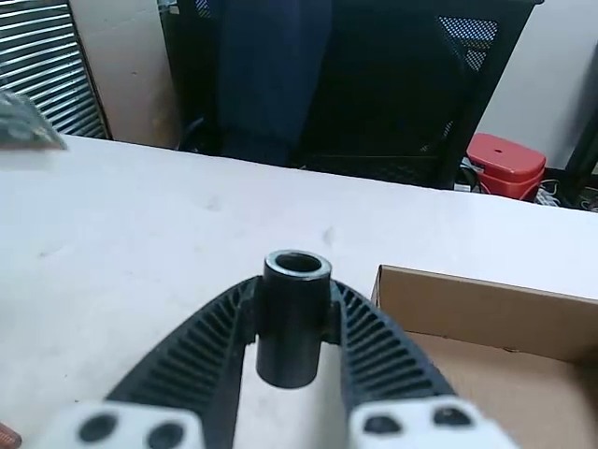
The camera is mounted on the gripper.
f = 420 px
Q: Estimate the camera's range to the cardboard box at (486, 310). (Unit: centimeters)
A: about 27.0 cm
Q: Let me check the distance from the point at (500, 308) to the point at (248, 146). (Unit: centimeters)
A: about 41.7 cm
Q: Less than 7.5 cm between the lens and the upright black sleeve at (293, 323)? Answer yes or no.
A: no
